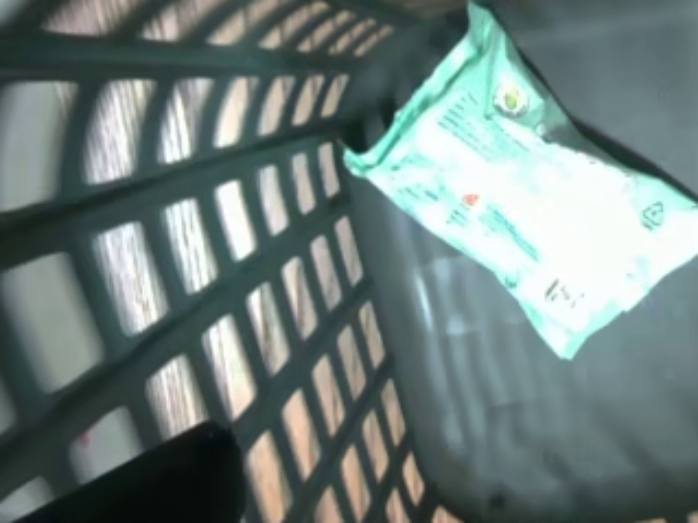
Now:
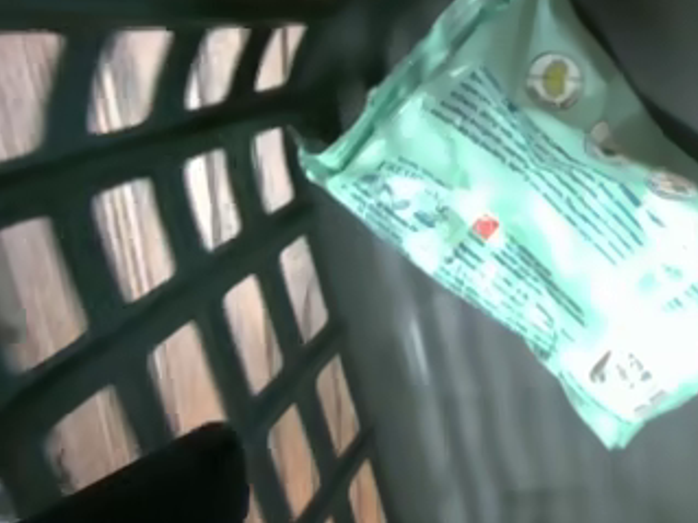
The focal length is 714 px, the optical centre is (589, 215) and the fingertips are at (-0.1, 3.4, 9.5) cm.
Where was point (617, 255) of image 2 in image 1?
[558, 211]
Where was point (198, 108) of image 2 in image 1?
[267, 133]
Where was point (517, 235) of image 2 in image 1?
[491, 203]
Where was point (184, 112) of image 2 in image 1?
[259, 136]
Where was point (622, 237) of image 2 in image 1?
[561, 200]
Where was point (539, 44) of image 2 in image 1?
[500, 78]
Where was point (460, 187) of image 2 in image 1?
[454, 172]
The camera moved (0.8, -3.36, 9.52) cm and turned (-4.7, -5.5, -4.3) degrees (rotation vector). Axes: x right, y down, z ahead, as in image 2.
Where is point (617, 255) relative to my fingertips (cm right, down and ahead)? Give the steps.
Match in image 1: (558, 211)
Lens distortion: small
Without the rotation = (558, 211) rotated by (4.7, 5.5, 4.3) degrees = (629, 153)
Disparity in y = 153 - 255 = -102 px
Pixels from centre = 153 - 215 = -62 px
Depth = (focal length * move down - pixels from centre * move ahead) / disparity = (714 * (-3.36) - (-62) * 9.52) / (-102) = (-2399.04 - (-590.24)) / (-102) = -1808.8 / (-102) = 17.7 cm
Right of the camera = (x - centre x) * depth / focal length = (617 - 589) * 17.7 / 714 = 0.7 cm
Down from the camera = (y - centre y) * depth / focal length = (255 - 215) * 17.7 / 714 = 1.0 cm
Offset = (right, down, depth) - fingertips = (0.7, 1.0, 17.7) - (-0.1, 3.4, 9.5) = (0.8, -2.4, 8.2) cm
Would the fingertips close on that exact spot? no
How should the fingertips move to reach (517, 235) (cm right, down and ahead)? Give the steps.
Match in image 1: (491, 203)
Lens distortion: small
Without the rotation = (491, 203) rotated by (4.7, 5.5, 4.3) degrees = (563, 140)
Disparity in y = 140 - 235 = -95 px
Pixels from centre = 140 - 215 = -75 px
Depth = (focal length * move down - pixels from centre * move ahead) / disparity = (714 * (-3.36) - (-75) * 9.52) / (-95) = (-2399.04 - (-714)) / (-95) = -1685.04 / (-95) = 17.7 cm
Right of the camera = (x - centre x) * depth / focal length = (517 - 589) * 17.7 / 714 = -1.8 cm
Down from the camera = (y - centre y) * depth / focal length = (235 - 215) * 17.7 / 714 = 0.5 cm
Offset = (right, down, depth) - fingertips = (-1.8, 0.5, 17.7) - (-0.1, 3.4, 9.5) = (-1.7, -2.9, 8.2) cm
Would the fingertips close on that exact spot? no
